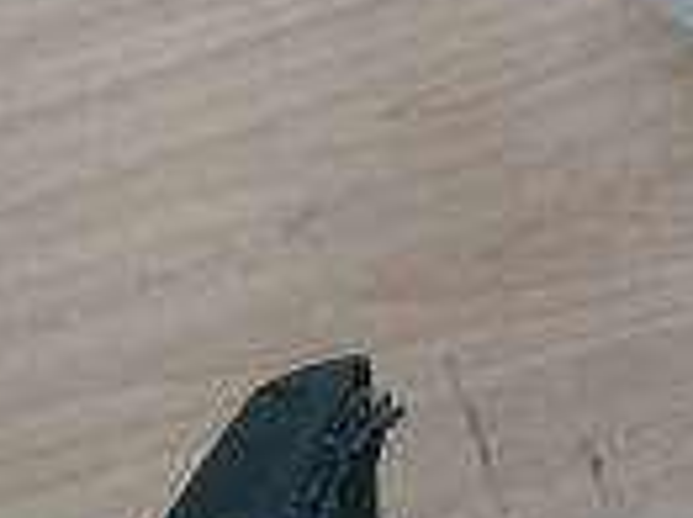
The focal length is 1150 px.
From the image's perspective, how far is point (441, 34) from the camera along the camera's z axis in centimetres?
32.6

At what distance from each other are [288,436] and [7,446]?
0.638ft

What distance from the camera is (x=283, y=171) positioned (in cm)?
30.5

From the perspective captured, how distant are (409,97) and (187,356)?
0.305 feet

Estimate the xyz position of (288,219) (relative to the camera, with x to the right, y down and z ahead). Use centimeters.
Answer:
(-1.3, -0.9, 29.5)

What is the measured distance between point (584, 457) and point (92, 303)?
0.127 meters

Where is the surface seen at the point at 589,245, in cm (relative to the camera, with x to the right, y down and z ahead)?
(5.8, -0.3, 27.0)

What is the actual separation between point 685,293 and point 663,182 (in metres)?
0.034

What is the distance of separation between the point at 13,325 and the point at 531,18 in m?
0.158

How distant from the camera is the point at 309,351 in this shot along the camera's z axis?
26.8 cm

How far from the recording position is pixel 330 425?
92mm

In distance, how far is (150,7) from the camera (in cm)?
35.7

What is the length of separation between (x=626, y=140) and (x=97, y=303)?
13.7 cm

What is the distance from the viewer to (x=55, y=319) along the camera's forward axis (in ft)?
0.950

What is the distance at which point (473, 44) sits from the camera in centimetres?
32.1

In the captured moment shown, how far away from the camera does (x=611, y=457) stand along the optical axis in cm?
23.4

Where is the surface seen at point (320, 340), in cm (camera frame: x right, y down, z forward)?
(-0.5, 1.9, 26.9)

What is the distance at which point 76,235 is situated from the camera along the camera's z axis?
0.305m
